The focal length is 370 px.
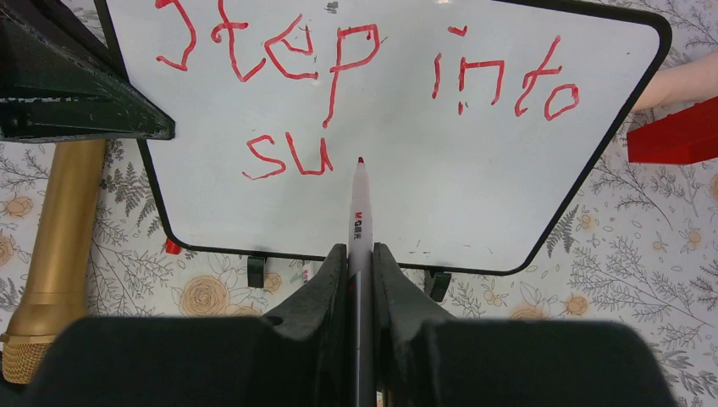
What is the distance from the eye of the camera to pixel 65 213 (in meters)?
0.28

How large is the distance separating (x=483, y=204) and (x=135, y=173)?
0.30 m

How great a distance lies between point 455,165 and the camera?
0.24m

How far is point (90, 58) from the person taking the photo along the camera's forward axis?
190mm

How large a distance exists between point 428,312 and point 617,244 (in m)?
0.36

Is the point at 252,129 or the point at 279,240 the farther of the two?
the point at 279,240

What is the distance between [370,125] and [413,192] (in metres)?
0.06

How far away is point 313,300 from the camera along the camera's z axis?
0.290 feet

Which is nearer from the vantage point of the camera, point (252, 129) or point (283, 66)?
point (283, 66)

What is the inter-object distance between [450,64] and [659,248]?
0.31m

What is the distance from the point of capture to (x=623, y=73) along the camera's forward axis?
0.20 m

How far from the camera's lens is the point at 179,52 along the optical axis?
0.20m

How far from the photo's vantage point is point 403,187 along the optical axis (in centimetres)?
25.8

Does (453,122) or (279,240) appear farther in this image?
(279,240)

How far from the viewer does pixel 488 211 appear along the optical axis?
0.27 metres

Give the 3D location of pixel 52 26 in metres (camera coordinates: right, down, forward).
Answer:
(-0.153, -0.089, 0.179)

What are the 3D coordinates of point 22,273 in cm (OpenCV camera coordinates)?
(-28.2, 5.4, 30.0)

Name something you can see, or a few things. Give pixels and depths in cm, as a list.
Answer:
- red marker (359, 212): 16.2 cm
